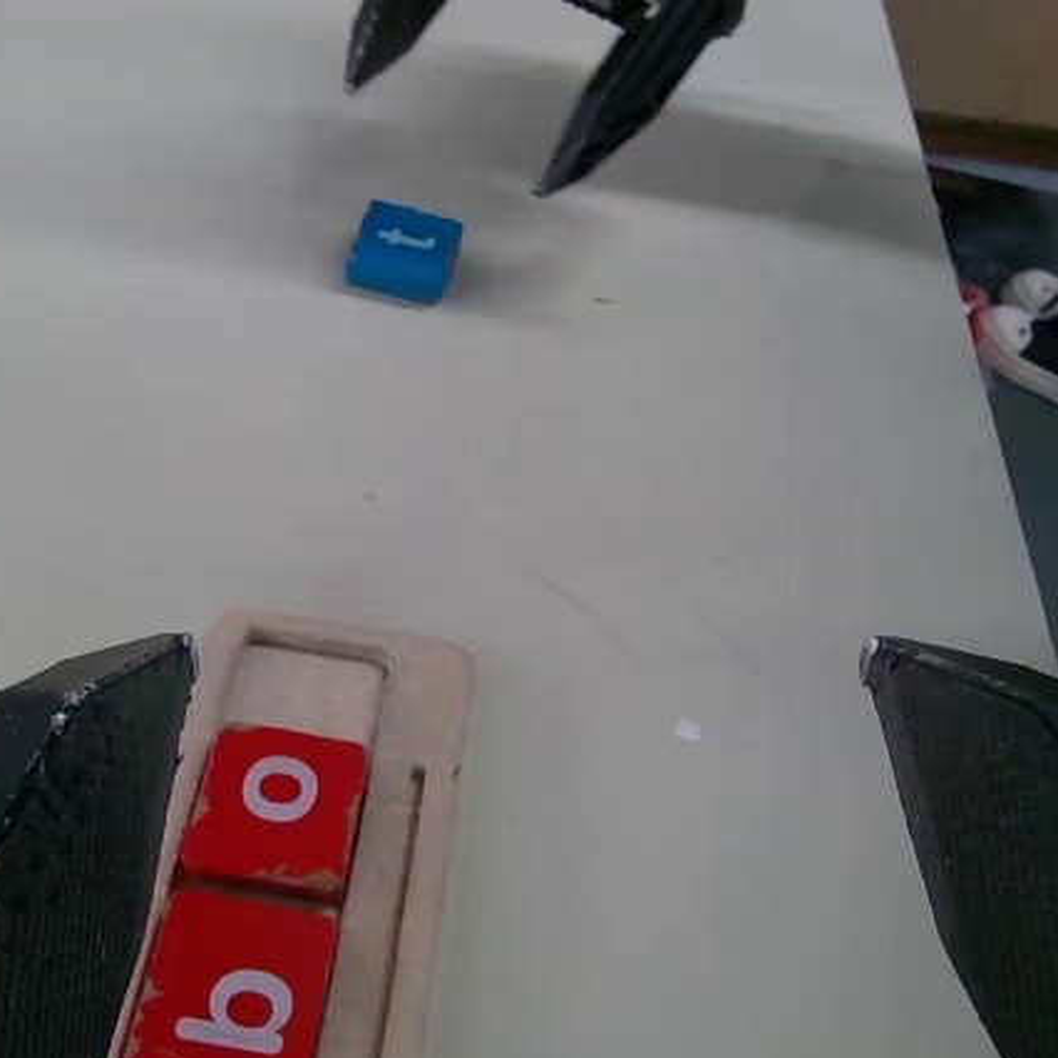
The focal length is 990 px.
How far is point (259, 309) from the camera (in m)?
0.285
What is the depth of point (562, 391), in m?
0.282
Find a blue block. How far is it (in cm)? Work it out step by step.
Pixel: (406, 249)
Opposite edges: (358, 240), (454, 266)
Size in pixels = sqrt((454 - 358)**2 + (266 - 240)**2) = 99 px
Physical size ~ 3.0 cm
Depth = focal length * physical size / size in pixels = 990 * 3.0 / 99 = 30.0 cm
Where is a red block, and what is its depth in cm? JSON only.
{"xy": [229, 1012], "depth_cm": 16.8}
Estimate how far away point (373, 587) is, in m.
0.235
